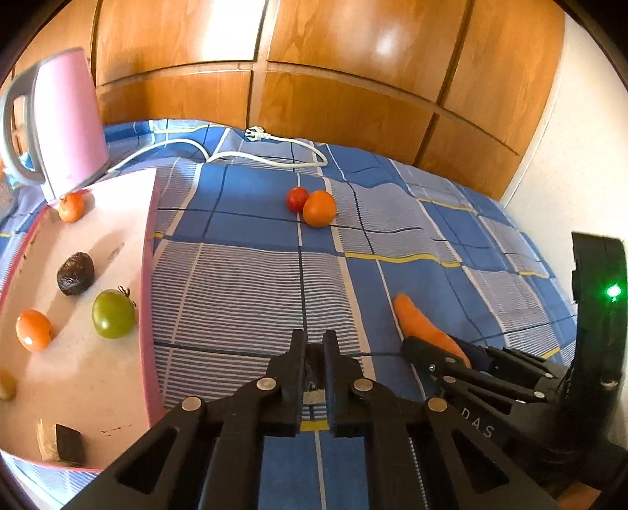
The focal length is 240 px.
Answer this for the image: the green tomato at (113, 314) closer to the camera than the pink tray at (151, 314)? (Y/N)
Y
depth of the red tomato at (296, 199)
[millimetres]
258 millimetres
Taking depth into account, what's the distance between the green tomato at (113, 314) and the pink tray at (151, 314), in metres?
0.033 metres
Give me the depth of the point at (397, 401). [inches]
2.7 inches
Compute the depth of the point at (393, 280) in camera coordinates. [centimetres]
22.2 centimetres
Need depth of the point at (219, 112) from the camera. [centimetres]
36.3 centimetres
